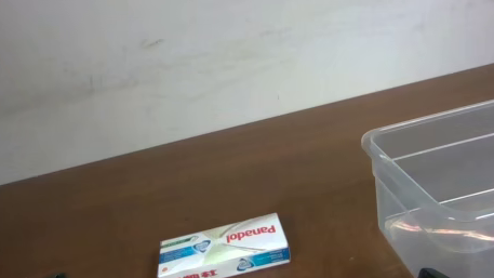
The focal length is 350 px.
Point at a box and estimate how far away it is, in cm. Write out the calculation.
Position in the image: (231, 250)
Opposite edges: (158, 268), (285, 236)
Span in pixels = sqrt((285 - 158)**2 + (268 - 236)**2) = 131 px
Real span ~ 12.2 cm
Depth = focal length * real span / span in pixels = 350 * 12.2 / 131 = 32.6 cm
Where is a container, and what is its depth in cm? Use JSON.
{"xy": [481, 166], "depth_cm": 33.2}
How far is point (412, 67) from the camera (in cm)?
63.6
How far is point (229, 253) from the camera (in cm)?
32.4
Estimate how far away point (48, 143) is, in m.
0.615
